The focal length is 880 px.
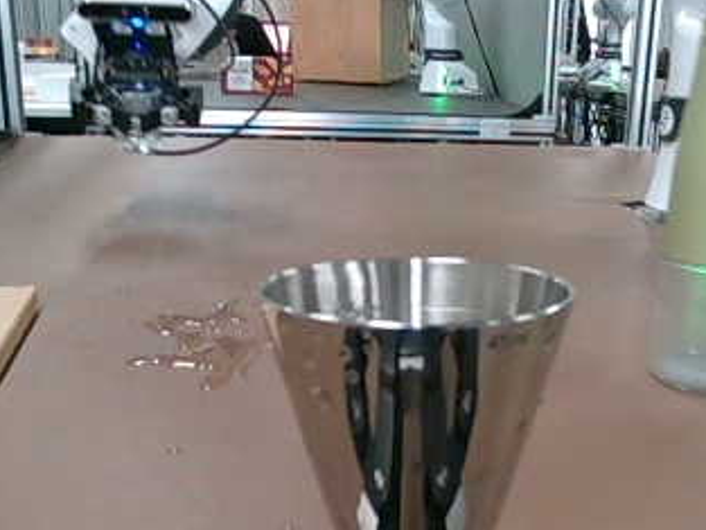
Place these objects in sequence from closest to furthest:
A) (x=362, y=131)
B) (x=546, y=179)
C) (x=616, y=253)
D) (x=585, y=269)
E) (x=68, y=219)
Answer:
(x=585, y=269), (x=616, y=253), (x=68, y=219), (x=546, y=179), (x=362, y=131)

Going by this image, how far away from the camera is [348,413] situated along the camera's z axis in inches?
4.46

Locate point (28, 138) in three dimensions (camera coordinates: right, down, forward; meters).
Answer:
(-0.564, -0.221, 1.631)

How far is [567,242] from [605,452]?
0.50m

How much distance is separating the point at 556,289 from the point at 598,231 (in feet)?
2.94

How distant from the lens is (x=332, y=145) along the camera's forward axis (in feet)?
5.42

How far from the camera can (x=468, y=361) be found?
0.357 ft

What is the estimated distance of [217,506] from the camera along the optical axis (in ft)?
1.36

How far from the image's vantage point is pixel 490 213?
107.4 centimetres

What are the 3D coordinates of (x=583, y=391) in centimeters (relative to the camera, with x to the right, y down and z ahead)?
(14.7, 8.1, 54.4)

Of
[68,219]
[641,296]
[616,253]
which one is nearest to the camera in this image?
[641,296]

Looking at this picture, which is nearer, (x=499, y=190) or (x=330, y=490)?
(x=330, y=490)

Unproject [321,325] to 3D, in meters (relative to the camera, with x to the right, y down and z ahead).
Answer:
(-0.004, 0.008, 0.111)

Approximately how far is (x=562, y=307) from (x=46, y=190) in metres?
1.12

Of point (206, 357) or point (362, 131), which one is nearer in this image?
point (206, 357)

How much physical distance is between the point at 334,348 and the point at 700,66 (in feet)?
1.57

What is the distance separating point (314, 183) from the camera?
1.27 m

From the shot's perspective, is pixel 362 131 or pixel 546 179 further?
pixel 362 131

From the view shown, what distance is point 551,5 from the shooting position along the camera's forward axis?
231.4cm

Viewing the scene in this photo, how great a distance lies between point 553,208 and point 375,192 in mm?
243

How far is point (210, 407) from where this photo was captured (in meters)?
0.52

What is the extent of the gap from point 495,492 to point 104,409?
434 millimetres

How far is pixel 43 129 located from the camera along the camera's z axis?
226.6cm
